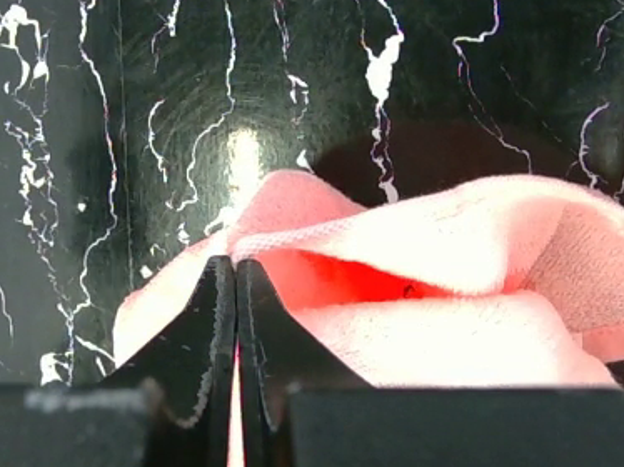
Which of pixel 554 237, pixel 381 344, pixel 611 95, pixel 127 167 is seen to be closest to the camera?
pixel 381 344

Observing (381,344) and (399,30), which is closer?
(381,344)

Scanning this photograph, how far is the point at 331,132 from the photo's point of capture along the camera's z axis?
11.36 inches

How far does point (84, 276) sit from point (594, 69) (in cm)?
25.9

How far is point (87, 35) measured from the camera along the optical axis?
308mm

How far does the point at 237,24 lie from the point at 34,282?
18.4 cm

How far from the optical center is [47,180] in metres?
0.334

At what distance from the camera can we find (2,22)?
12.55 inches

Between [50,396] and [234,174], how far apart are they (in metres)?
0.275

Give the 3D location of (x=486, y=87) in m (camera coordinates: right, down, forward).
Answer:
(0.070, -0.059, 0.268)

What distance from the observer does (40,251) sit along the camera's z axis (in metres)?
0.345

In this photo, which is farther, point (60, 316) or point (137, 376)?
point (60, 316)

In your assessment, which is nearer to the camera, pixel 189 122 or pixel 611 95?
pixel 611 95

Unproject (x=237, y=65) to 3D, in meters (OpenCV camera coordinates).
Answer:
(-0.034, -0.076, 0.292)

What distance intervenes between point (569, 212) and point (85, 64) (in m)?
0.231

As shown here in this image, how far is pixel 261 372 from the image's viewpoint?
0.085 meters

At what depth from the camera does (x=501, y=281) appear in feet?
0.607

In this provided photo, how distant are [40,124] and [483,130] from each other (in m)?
0.218

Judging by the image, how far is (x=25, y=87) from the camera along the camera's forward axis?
1.063 ft

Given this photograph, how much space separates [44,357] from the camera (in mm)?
363

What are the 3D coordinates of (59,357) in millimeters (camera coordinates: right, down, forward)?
(-142, 70, 359)

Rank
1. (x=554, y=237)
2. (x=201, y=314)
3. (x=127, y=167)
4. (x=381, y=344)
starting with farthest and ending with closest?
1. (x=127, y=167)
2. (x=554, y=237)
3. (x=381, y=344)
4. (x=201, y=314)

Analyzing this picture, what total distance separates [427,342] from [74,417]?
0.484ft
